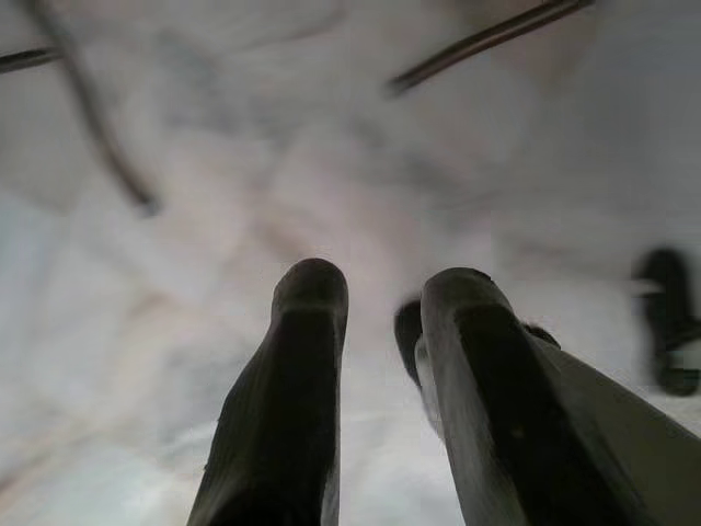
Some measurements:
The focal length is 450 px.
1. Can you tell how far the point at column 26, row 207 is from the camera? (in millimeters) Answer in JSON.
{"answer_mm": 748}
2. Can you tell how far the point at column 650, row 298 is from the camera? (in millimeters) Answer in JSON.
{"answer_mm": 564}
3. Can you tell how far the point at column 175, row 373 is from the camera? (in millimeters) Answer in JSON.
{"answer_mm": 656}
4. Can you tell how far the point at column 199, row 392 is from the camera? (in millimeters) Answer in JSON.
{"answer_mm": 650}
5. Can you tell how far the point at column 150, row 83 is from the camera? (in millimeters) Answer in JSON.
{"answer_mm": 702}
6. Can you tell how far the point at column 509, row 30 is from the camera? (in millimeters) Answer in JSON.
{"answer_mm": 476}
